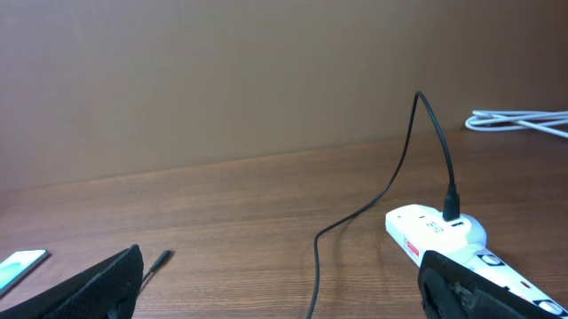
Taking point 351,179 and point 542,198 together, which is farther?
point 351,179

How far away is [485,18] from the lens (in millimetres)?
494

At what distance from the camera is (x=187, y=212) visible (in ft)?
1.61

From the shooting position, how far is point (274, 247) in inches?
14.72

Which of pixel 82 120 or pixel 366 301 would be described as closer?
pixel 366 301

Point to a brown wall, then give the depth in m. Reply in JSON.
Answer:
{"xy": [265, 72], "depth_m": 0.563}

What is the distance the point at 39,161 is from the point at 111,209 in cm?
31.8

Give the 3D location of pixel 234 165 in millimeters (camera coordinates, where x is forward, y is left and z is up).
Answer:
(629, 101, -14)

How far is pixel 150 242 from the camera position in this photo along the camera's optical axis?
1.423ft

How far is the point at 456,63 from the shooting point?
0.53 meters

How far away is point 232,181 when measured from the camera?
566 mm

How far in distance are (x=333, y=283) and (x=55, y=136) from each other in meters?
0.71

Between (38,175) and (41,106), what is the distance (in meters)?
0.20

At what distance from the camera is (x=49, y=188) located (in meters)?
0.71

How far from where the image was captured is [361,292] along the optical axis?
0.29 metres

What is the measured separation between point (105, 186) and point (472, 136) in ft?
2.57

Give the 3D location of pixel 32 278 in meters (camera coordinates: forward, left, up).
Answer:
(0.407, 0.355, -0.172)
